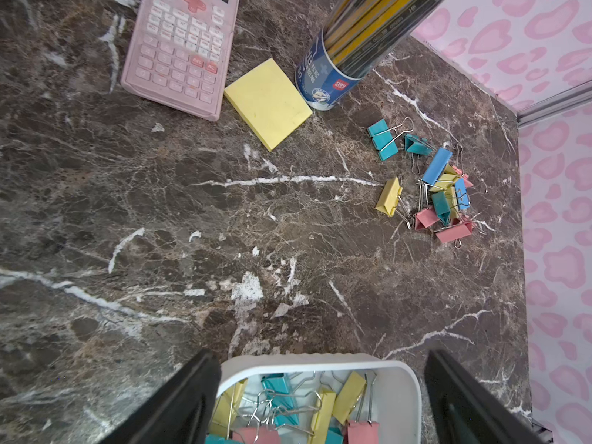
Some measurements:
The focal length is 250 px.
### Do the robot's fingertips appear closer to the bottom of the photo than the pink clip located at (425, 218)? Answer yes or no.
yes

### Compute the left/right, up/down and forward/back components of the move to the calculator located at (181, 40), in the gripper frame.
left: 13.6 centimetres, up: 12.5 centimetres, forward: 22.6 centimetres

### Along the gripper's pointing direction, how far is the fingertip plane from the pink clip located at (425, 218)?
29.4 centimetres

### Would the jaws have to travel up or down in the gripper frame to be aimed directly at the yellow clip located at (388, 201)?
down

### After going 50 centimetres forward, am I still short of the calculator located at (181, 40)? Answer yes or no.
no

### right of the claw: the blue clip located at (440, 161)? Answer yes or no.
yes

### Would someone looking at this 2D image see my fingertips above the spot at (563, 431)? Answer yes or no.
yes

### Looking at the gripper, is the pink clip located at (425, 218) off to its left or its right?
right

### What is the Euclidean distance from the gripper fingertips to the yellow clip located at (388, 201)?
28.9 centimetres

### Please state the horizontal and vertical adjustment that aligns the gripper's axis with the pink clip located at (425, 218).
right: 16.5 centimetres, down: 8.7 centimetres

